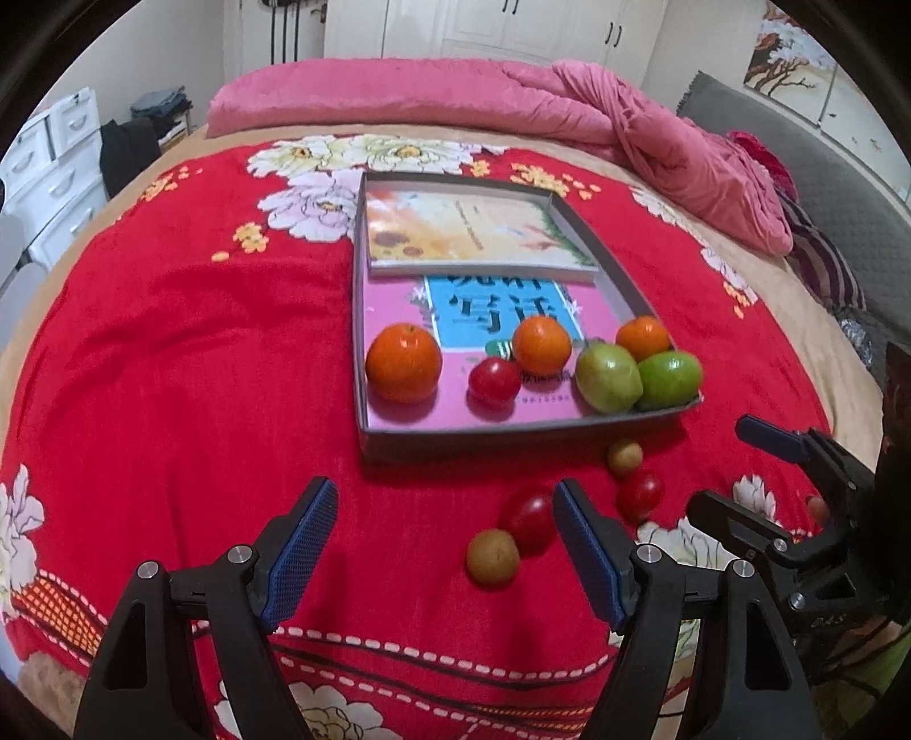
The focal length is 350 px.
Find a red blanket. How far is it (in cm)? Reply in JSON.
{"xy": [185, 394], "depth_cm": 17.5}
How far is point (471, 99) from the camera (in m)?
0.527
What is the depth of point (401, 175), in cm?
32.0
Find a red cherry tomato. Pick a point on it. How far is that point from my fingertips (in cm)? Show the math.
Where the fingertips would meet: at (448, 481), depth ≈ 13.1 cm
Red cherry tomato: at (495, 381), depth ≈ 18.8 cm
Forward = object depth - fingertip depth = 18.8 - 13.1 = 5.7 cm
Right of the fingertips ≈ 2.5 cm
Down from the fingertips ≈ -3.9 cm
Distance = √(forward² + right² + down²) = √(5.7² + 2.5² + (-3.9)²) = 7.3 cm
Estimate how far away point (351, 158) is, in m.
0.367
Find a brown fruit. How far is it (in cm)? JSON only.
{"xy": [491, 558], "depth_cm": 14.6}
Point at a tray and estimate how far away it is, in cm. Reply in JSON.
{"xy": [472, 317], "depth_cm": 24.3}
